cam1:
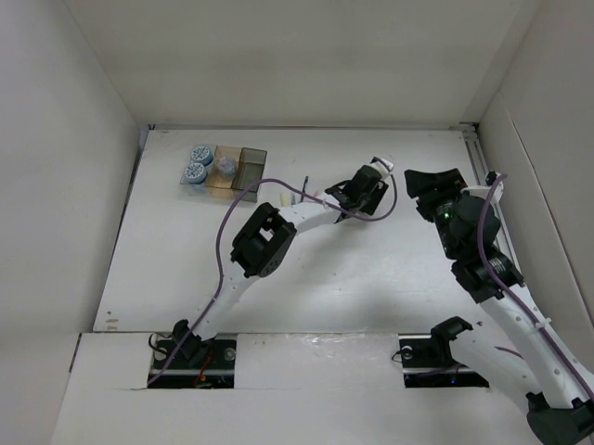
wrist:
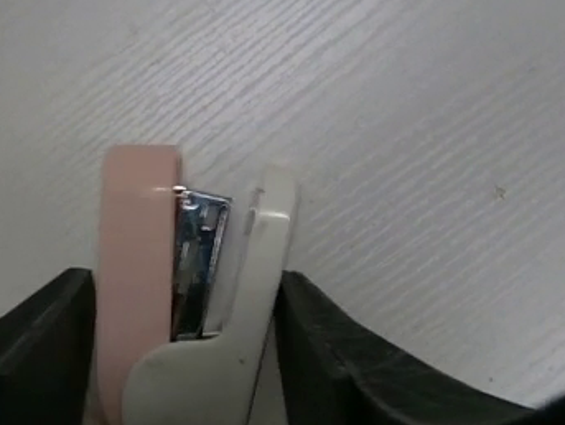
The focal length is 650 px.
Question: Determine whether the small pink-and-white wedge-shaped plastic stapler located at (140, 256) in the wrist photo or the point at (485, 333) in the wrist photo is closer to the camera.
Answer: the small pink-and-white wedge-shaped plastic stapler located at (140, 256) in the wrist photo

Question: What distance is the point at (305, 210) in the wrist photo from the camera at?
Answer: 0.157 meters

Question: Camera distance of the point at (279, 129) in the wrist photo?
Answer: 0.157 meters

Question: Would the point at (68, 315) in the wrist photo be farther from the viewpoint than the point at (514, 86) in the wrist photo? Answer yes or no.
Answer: no

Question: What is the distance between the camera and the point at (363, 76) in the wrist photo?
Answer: 0.160 meters

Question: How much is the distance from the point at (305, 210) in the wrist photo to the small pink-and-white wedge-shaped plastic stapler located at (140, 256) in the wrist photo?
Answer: 0.046 meters

